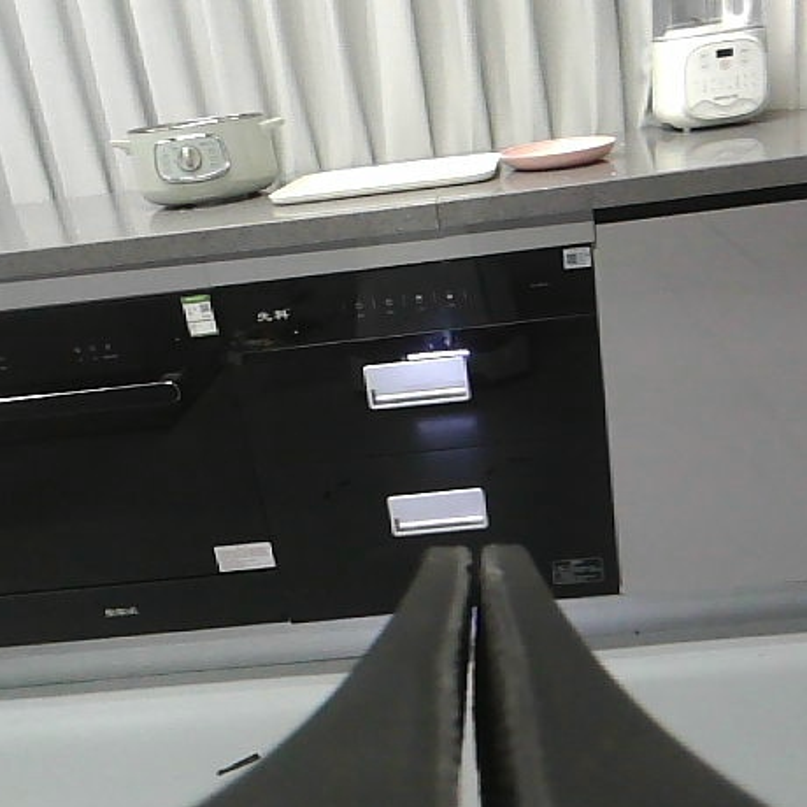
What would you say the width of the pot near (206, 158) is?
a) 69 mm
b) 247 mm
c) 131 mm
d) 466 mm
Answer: c
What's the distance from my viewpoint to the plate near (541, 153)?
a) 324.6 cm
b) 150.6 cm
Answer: b
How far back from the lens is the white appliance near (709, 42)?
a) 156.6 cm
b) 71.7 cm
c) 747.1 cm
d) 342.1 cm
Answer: a
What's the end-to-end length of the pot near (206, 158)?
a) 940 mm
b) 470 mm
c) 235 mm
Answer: c
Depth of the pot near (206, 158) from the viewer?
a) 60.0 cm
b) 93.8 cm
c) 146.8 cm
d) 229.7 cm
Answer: c
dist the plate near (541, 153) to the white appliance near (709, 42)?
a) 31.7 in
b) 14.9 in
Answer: b
